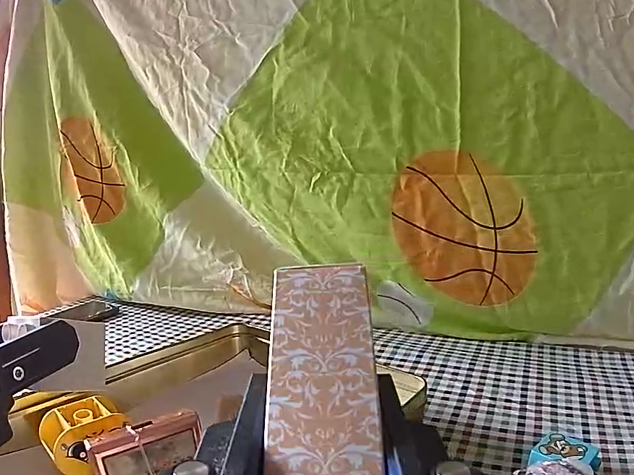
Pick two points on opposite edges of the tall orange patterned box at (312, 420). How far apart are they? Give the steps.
Actual size ≈ 2.5 cm
Endpoints: (265, 420), (381, 420)
Size in the image = 381 - 265 = 116 px
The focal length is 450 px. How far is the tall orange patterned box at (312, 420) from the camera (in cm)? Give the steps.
Distance = focal length · actual size / size in the image = 450 · 2.5 / 116 = 9.7 cm
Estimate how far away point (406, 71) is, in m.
0.416
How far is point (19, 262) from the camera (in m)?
0.653
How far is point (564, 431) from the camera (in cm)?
29.3
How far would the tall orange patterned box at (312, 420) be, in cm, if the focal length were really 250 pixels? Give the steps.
Distance = focal length · actual size / size in the image = 250 · 2.5 / 116 = 5.4 cm
